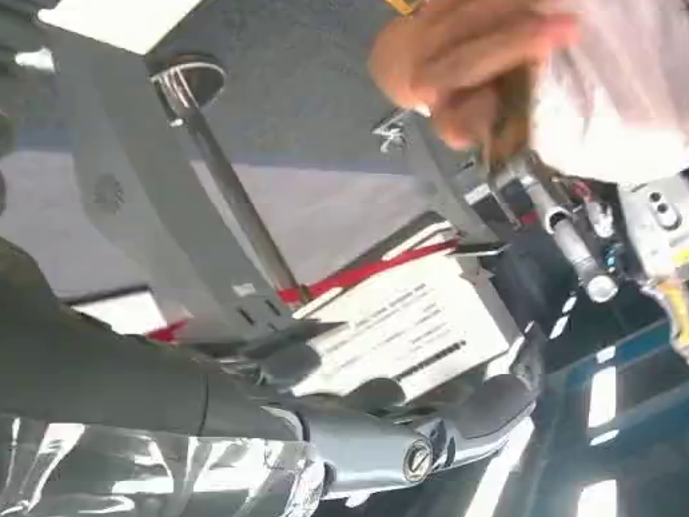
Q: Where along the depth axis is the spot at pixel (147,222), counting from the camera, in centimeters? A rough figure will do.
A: 127 cm
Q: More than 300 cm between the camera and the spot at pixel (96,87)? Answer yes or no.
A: no
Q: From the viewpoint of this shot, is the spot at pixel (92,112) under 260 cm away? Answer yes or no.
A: yes
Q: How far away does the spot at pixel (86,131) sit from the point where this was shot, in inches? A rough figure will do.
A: 52 in
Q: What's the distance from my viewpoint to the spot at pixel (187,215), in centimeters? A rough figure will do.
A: 130 cm
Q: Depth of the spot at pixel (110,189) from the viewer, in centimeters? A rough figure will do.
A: 131 cm
